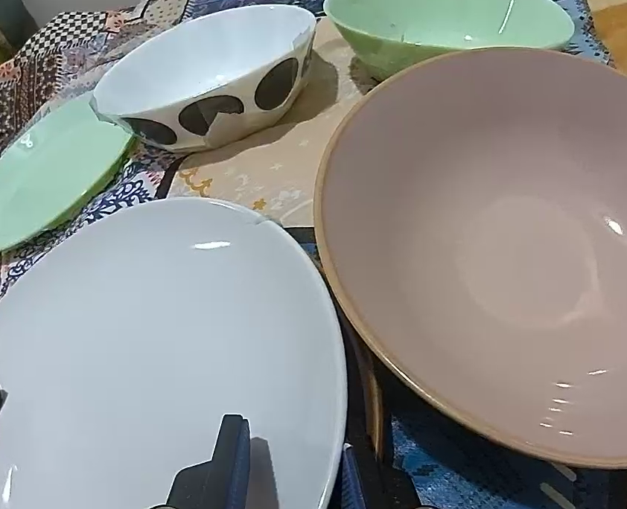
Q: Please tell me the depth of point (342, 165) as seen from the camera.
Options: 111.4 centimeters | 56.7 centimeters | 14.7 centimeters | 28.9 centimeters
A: 14.7 centimeters
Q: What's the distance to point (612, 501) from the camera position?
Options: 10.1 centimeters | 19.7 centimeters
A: 10.1 centimeters
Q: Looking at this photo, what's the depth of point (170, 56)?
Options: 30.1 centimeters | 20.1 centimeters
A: 30.1 centimeters
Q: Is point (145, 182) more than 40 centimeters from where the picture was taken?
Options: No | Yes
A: No
